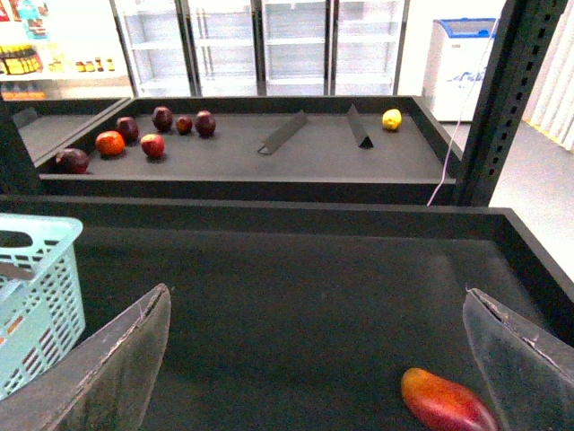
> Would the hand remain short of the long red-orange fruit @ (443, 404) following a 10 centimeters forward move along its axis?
yep
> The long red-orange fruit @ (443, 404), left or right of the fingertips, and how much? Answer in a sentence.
The off-center distance of the long red-orange fruit @ (443, 404) from the gripper centerline is 184 millimeters to the right.
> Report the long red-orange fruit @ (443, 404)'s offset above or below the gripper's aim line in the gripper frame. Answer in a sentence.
For the arm to point straight at the long red-orange fruit @ (443, 404), its up/down shift in the tool frame is 344 millimeters down.
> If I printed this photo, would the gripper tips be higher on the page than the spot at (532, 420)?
Yep.
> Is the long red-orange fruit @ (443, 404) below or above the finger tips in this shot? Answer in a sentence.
In the shot, the long red-orange fruit @ (443, 404) is below the finger tips.
